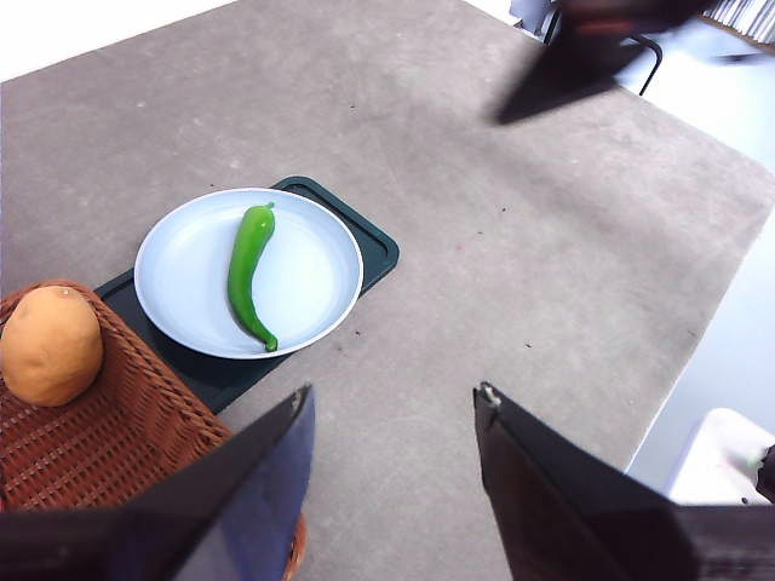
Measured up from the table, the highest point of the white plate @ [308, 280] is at 0.029 m.
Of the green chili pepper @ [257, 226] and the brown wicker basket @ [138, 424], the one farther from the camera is the green chili pepper.
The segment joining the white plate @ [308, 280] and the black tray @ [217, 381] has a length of 0.132 m.
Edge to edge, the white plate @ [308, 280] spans 0.198 m.
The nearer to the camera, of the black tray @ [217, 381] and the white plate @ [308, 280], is the black tray.
